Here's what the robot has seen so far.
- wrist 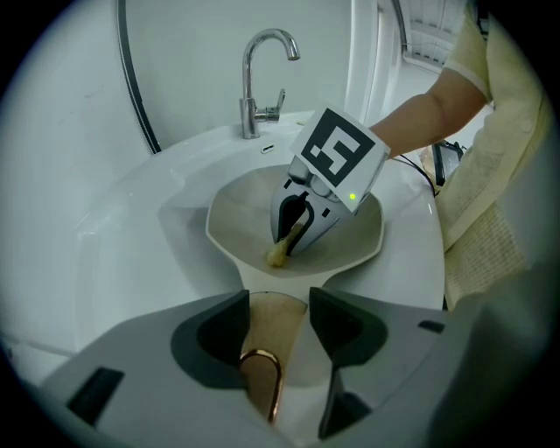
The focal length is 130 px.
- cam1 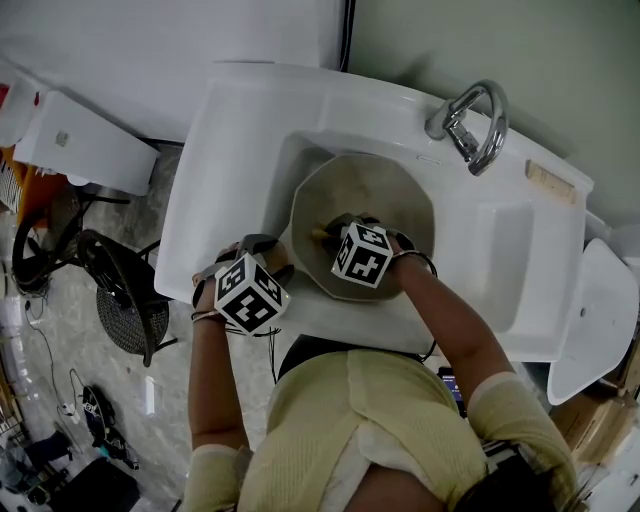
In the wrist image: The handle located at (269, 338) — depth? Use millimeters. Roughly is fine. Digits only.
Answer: 78
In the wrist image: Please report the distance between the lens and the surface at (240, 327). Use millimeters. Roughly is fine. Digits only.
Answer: 72
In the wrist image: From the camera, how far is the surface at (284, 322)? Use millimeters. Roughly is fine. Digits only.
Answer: 90
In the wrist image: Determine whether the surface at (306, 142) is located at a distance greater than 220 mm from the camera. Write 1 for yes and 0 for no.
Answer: 0
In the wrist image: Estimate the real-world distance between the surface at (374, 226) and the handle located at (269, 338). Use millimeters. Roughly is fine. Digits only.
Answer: 199
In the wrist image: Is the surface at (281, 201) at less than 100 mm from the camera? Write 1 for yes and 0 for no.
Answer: 0
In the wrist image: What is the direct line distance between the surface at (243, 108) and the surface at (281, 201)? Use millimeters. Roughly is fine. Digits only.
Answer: 280
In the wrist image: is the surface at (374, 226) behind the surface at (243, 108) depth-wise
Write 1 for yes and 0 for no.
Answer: 0
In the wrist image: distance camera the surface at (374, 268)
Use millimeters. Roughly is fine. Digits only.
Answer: 130
